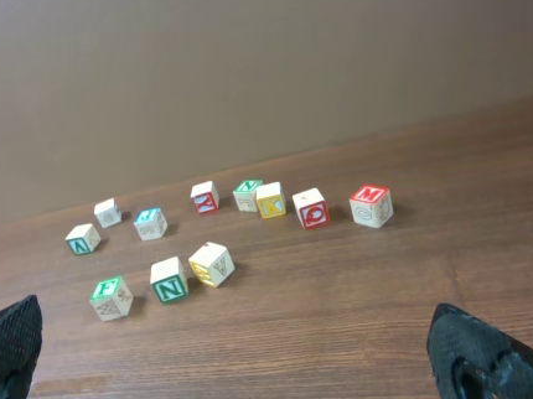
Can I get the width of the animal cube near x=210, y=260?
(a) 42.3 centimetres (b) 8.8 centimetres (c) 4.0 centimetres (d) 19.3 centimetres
c
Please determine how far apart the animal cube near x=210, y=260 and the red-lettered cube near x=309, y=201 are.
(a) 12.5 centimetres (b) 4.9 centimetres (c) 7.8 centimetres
a
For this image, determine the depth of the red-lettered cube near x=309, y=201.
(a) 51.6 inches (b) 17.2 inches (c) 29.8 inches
b
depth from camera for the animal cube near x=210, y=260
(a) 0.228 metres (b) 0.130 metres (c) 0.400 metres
c
